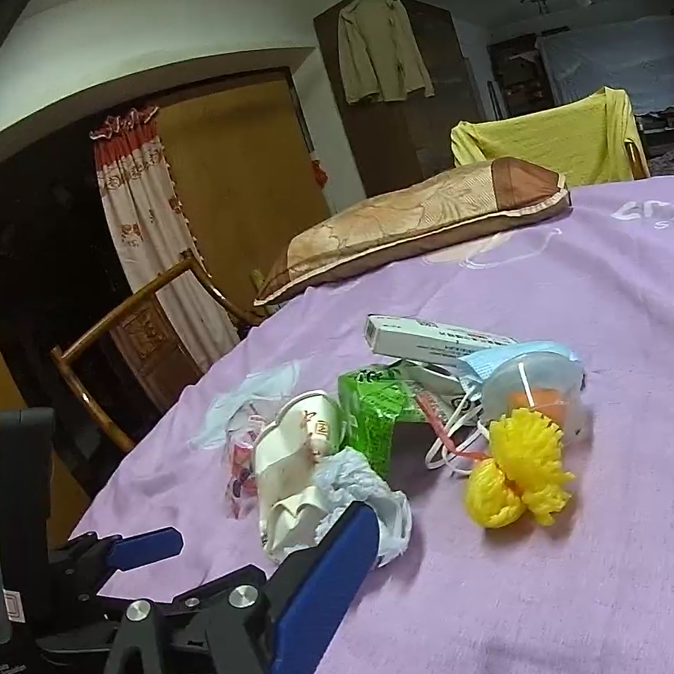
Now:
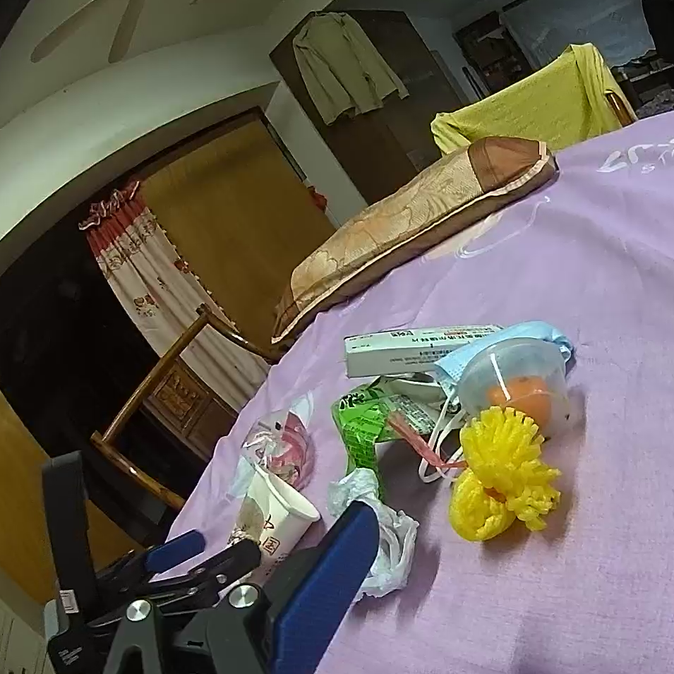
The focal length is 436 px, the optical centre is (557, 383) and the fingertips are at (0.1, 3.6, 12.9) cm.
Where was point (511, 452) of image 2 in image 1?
[537, 450]
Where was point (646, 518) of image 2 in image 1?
[646, 525]
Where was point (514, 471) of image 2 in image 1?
[538, 467]
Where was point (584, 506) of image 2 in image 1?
[589, 508]
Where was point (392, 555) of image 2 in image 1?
[397, 528]
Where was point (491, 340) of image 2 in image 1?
[518, 349]
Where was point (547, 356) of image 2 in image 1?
[569, 374]
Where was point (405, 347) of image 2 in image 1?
[432, 337]
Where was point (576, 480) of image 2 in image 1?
[582, 486]
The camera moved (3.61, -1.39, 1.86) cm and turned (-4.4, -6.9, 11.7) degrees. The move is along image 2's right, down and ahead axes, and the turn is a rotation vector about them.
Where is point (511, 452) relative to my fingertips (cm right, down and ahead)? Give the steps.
Match in image 1: (537, 450)
Lens distortion: small
With the camera's turn undone = (537, 450) rotated by (4.4, 6.9, -11.7) degrees = (600, 414)
Shift in x = 600 − 511 = 89 px
Pixels from centre = 600 − 557 = 43 px
Depth = (focal length × move right − pixels from centre × move ahead) ÷ shift = (436 × 3.61 − 43 × 1.86) ÷ 89 = (1573.96 − 79.98) ÷ 89 = 1493.98 ÷ 89 = 16.8 cm
Right of the camera = (x − centre x) × depth ÷ focal length = (511 − 557) × 16.8 ÷ 436 = -1.8 cm
Down from the camera = (y − centre y) × depth ÷ focal length = (452 − 383) × 16.8 ÷ 436 = 2.7 cm
Offset = (right, down, depth) − fingertips = (-1.8, 2.7, 16.8) − (0.1, 3.6, 12.9) = (-1.9, -0.9, 3.9) cm
If I closed now, would that point be between the fingertips? no
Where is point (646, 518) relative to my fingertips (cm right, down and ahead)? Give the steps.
Match in image 1: (646, 525)
Lens distortion: small
With the camera's turn undone = (646, 525) rotated by (4.4, 6.9, -11.7) degrees = (724, 467)
Shift in x = 724 − 646 = 78 px
Pixels from centre = 724 − 557 = 167 px
Depth = (focal length × move right − pixels from centre × move ahead) ÷ shift = (436 × 3.61 − 167 × 1.86) ÷ 78 = (1573.96 − 310.62) ÷ 78 = 1263.34 ÷ 78 = 16.2 cm
Right of the camera ≈ 3.4 cm
Down from the camera ≈ 5.2 cm
Offset = (right, down, depth) − fingertips = (3.4, 5.2, 16.2) − (0.1, 3.6, 12.9) = (3.3, 1.6, 3.3) cm
If I closed now, would that point be between the fingertips? no
